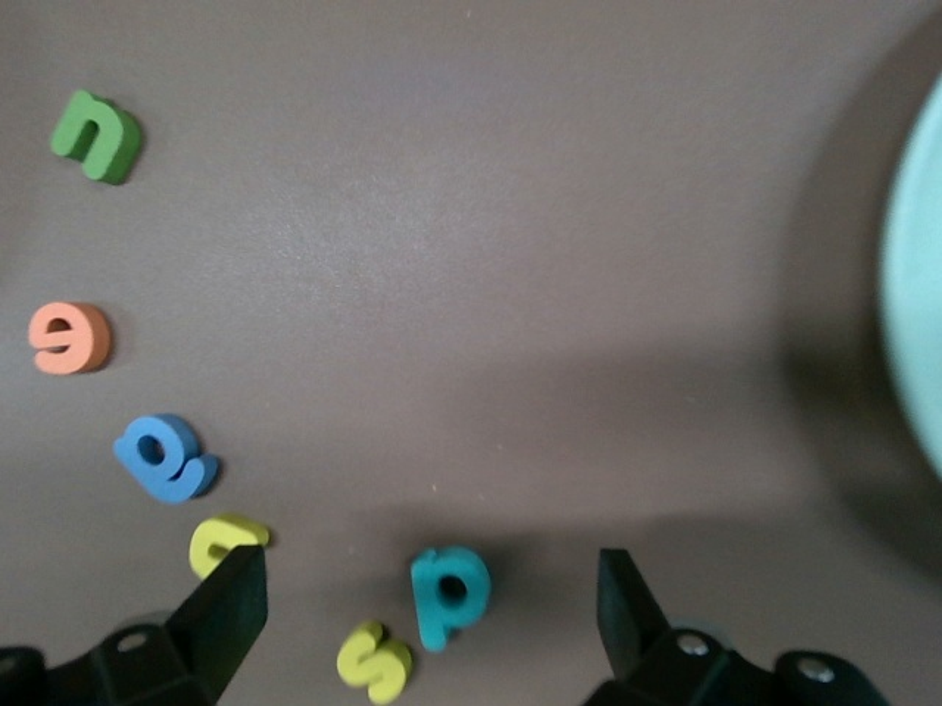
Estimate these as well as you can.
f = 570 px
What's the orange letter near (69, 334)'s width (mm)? Approx. 27 mm.
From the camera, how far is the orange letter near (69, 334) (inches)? Approx. 7.8 in.
